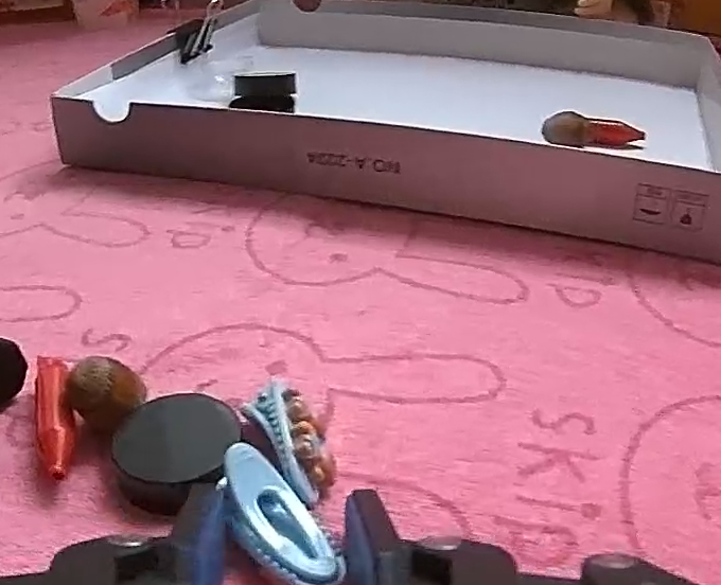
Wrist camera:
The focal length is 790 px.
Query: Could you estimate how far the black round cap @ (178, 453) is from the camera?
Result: 185 millimetres
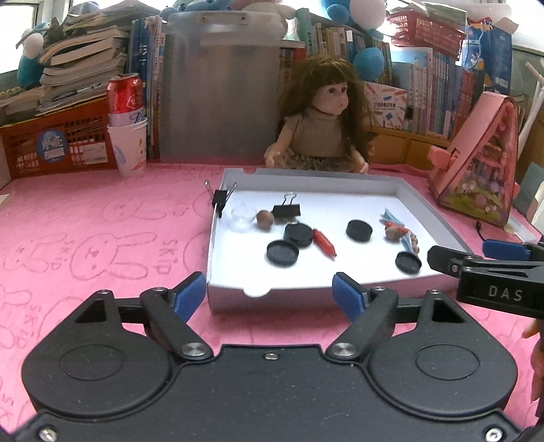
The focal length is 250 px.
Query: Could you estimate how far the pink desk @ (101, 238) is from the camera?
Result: 262 millimetres
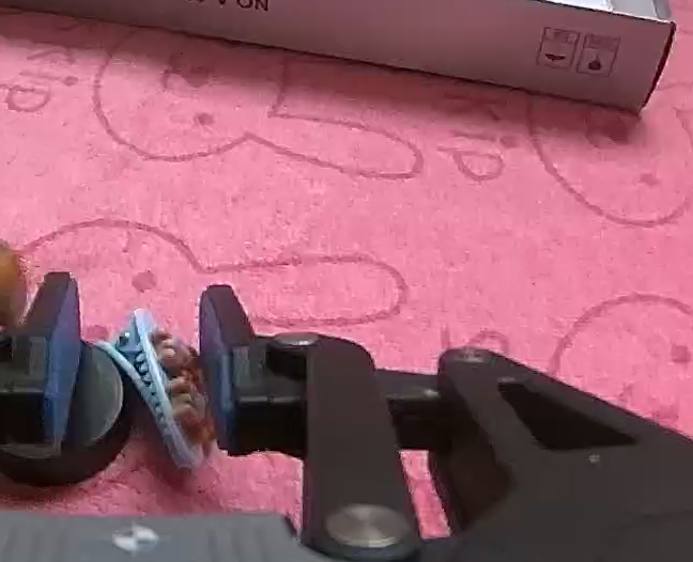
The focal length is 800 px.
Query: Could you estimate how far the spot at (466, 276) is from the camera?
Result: 208 millimetres
